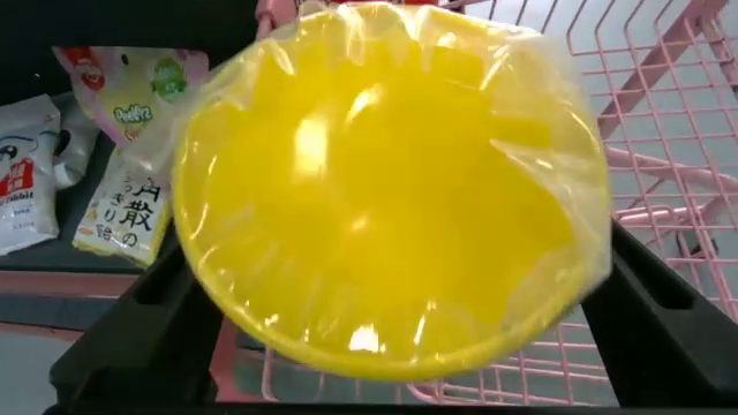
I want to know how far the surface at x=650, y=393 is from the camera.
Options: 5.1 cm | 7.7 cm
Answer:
7.7 cm
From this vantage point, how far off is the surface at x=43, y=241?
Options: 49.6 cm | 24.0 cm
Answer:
49.6 cm
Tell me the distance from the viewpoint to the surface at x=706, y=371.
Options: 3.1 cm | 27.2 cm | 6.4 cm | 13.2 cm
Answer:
6.4 cm
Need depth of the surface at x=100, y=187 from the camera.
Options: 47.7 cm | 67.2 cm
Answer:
47.7 cm
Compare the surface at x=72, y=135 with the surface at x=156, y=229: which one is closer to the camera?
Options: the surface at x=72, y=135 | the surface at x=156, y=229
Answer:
the surface at x=156, y=229
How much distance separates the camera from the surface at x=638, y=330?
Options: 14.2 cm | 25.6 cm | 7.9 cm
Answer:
7.9 cm
